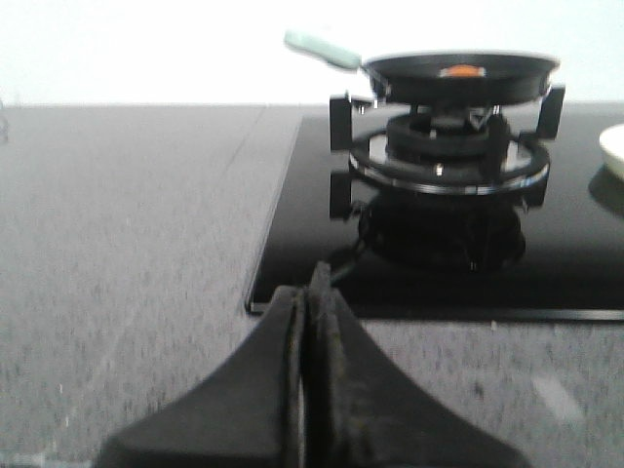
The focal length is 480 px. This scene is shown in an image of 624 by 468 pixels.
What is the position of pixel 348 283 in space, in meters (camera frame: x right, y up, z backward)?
(0.020, -0.040, -0.270)

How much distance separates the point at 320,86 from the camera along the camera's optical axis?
2.326 feet

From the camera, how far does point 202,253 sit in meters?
0.312

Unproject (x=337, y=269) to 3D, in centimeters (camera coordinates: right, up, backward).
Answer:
(1.5, -3.4, -28.5)

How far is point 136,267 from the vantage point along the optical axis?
29.8 centimetres

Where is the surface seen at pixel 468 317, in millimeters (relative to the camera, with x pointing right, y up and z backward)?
(78, -53, -241)

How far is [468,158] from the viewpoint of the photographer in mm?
401

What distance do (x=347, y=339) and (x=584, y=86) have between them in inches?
29.20

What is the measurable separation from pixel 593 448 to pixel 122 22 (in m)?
0.715

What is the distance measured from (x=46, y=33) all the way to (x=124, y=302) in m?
0.589

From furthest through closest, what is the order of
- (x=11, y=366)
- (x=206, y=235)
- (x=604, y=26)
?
1. (x=604, y=26)
2. (x=206, y=235)
3. (x=11, y=366)

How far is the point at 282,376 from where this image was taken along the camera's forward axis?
76mm

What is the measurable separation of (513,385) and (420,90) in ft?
0.784

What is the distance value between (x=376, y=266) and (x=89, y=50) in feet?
1.989

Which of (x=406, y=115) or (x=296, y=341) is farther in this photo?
(x=406, y=115)

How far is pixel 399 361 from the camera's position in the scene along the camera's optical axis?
0.217 meters

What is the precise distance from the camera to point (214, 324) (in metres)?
0.244

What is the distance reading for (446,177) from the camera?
0.386 meters

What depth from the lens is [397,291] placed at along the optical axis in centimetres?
26.2

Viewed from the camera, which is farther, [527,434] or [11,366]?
[11,366]

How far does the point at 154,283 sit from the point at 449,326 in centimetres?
16.7

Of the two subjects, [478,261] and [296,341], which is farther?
[478,261]

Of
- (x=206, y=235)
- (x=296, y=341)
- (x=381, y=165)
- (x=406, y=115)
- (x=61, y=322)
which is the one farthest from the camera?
(x=406, y=115)
